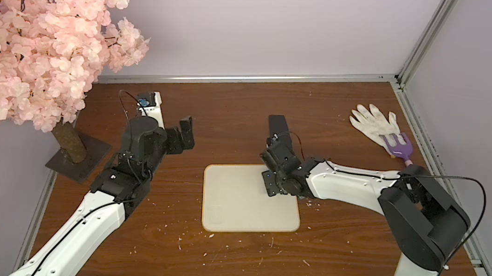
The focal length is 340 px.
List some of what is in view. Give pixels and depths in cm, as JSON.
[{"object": "white work glove", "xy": [369, 122], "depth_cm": 110.3}, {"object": "pink cherry blossom tree", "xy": [54, 32], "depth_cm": 65.2}, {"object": "dark metal tree base plate", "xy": [60, 163], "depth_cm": 102.4}]
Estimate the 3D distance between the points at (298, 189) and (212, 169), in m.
0.361
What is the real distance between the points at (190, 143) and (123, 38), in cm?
31.0
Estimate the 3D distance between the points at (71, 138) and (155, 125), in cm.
44.6
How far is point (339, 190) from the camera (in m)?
0.609
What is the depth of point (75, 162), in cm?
101.5
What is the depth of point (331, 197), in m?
0.637
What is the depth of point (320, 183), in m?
0.637
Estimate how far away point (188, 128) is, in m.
0.724
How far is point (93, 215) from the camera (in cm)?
51.5
